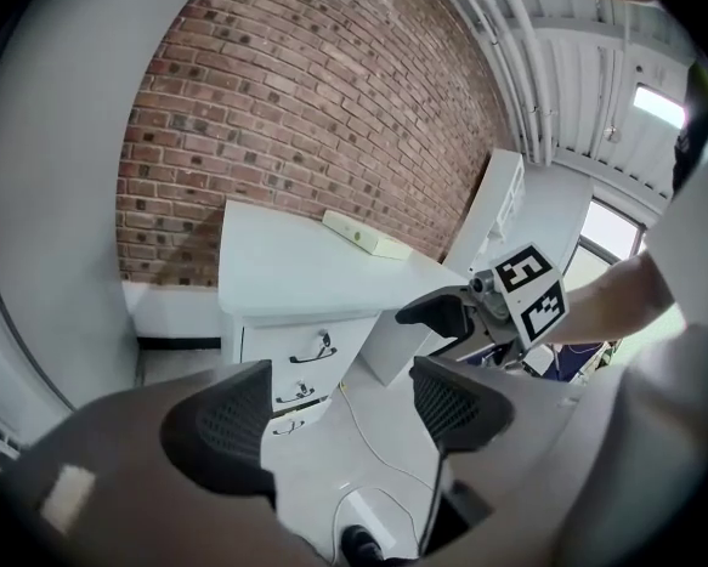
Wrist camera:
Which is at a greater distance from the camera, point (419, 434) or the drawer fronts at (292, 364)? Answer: Point (419, 434)
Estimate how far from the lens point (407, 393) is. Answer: 1.051 metres
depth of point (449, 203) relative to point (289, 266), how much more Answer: 1.055 metres
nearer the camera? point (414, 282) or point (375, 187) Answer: Point (414, 282)
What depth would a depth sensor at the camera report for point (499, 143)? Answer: 1.383 metres
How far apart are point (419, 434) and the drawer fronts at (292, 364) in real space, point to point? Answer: 0.916 metres
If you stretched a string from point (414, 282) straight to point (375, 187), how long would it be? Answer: 0.621 metres
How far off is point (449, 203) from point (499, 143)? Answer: 1.164 metres
